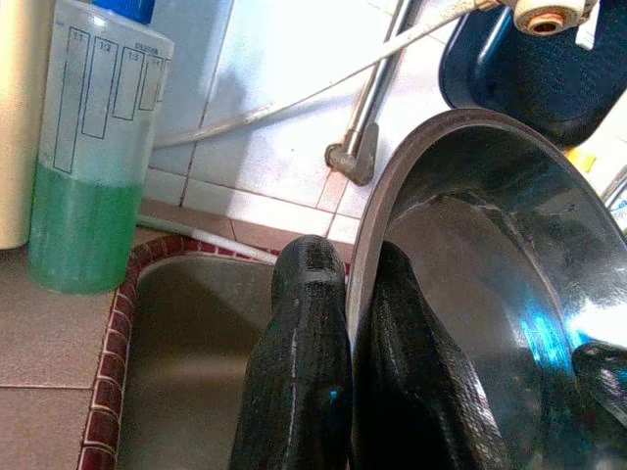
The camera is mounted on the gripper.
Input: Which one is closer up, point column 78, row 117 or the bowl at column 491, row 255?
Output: The bowl at column 491, row 255, I think.
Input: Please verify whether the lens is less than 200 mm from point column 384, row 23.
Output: No.
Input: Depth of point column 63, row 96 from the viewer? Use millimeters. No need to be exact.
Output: Estimated at 207 mm.
